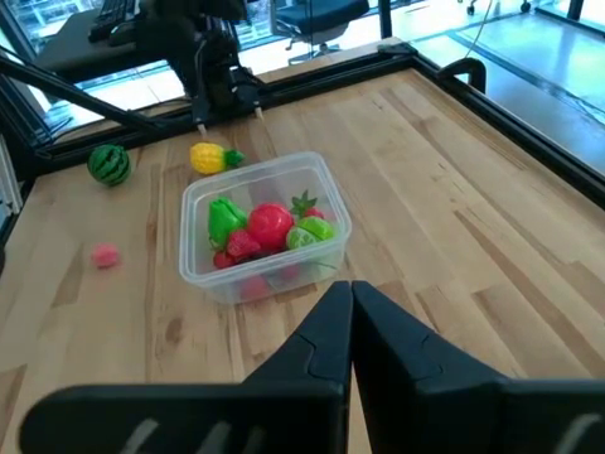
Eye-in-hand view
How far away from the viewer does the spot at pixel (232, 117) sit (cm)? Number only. 74.0
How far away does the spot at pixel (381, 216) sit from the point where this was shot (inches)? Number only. 19.0
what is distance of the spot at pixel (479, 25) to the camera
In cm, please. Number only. 320.7
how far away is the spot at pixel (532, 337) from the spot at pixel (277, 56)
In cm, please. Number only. 309.4
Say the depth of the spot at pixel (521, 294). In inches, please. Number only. 14.6
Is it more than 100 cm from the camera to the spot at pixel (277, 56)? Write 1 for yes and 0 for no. 1
